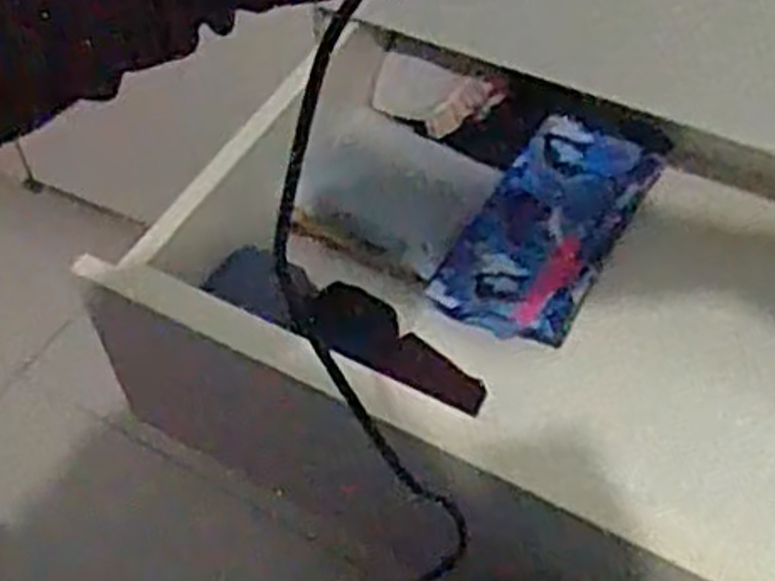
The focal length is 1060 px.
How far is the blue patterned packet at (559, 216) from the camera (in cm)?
90.3
